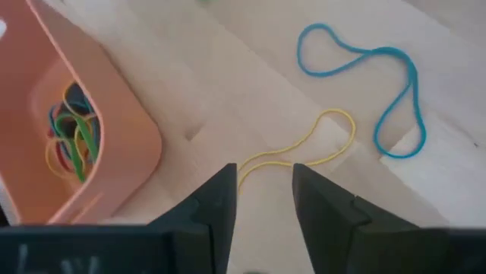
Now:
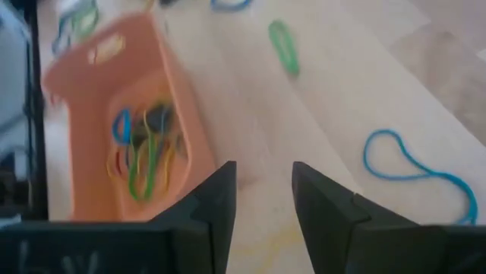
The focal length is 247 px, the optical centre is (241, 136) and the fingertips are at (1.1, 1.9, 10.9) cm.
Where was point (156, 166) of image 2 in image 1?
[98, 148]
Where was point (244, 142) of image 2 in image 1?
[178, 91]
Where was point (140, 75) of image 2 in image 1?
[48, 62]
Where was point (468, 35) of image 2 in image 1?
out of view
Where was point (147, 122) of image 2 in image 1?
[72, 108]
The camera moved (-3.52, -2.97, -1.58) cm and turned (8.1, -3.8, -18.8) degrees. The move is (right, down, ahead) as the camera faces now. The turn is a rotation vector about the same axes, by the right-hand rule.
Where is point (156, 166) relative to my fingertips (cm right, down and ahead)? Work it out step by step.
In image 1: (98, 148)
Lens distortion: small
With the camera's turn undone = (98, 148) rotated by (-8.1, 3.8, 18.8) degrees = (116, 139)
Shift in x = 116 - 156 = -40 px
Pixels from centre = 116 - 241 = -125 px
Depth = (focal length * move right - pixels from centre * move ahead) / shift = (247 * (-3.52) - (-125) * (-1.58)) / (-40) = (-869.44 - 197.5) / (-40) = -1066.94 / (-40) = 26.7 cm
Right of the camera = (x - centre x) * depth / focal length = (156 - 241) * 26.7 / 247 = -9.2 cm
Down from the camera = (y - centre y) * depth / focal length = (166 - 136) * 26.7 / 247 = 3.2 cm
Offset = (right, down, depth) - fingertips = (-9.2, 3.2, 26.7) - (1.1, 1.9, 10.9) = (-10.3, 1.3, 15.8) cm
Between the fingers? no
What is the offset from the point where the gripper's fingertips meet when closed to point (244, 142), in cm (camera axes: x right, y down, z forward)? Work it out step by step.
In image 1: (178, 91)
Lens distortion: small
With the camera's turn undone = (178, 91) rotated by (-8.1, 3.8, 18.8) degrees = (208, 112)
Shift in x = 208 - 244 = -36 px
Pixels from centre = 208 - 241 = -33 px
Depth = (focal length * move right - pixels from centre * move ahead) / shift = (247 * (-3.52) - (-33) * (-1.58)) / (-36) = (-869.44 - 52.14) / (-36) = -921.58 / (-36) = 25.6 cm
Right of the camera = (x - centre x) * depth / focal length = (244 - 241) * 25.6 / 247 = 0.3 cm
Down from the camera = (y - centre y) * depth / focal length = (142 - 136) * 25.6 / 247 = 0.6 cm
Offset = (right, down, depth) - fingertips = (0.3, 0.6, 25.6) - (1.1, 1.9, 10.9) = (-0.8, -1.3, 14.7) cm
Between the fingers? no
